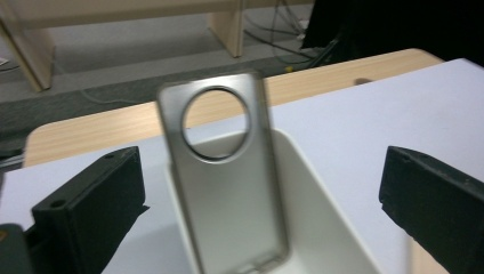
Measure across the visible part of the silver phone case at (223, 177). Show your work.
Physical span ~ 8.1 cm
Edge pixels: (173, 186), (276, 168)
Span in pixels = sqrt((276 - 173)**2 + (186 - 168)**2) = 105 px
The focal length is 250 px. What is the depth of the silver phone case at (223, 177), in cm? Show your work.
Depth = focal length * physical span / span in pixels = 250 * 8.1 / 105 = 19.3 cm
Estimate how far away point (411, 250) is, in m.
0.24
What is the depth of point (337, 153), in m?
0.32
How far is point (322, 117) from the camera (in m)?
0.36
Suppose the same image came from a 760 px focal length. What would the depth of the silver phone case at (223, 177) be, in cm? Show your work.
Depth = focal length * physical span / span in pixels = 760 * 8.1 / 105 = 58.6 cm
